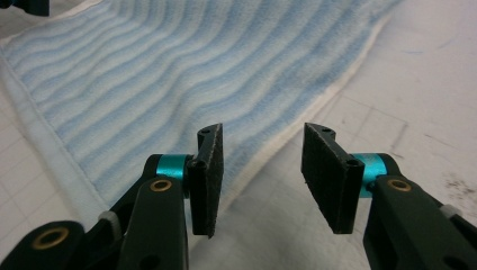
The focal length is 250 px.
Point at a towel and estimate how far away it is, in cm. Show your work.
Position in the image: (169, 72)
Endpoints: (25, 125), (352, 73)
Size in pixels = √((352 − 25)² + (125 − 73)²) = 331 px
Physical size ≈ 22.7 cm
Distance from the camera = focal length × physical size / size in pixels = 250 × 22.7 / 331 = 17.1 cm
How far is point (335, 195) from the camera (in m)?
0.073
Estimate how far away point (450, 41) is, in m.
0.173
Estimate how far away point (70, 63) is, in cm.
20.2
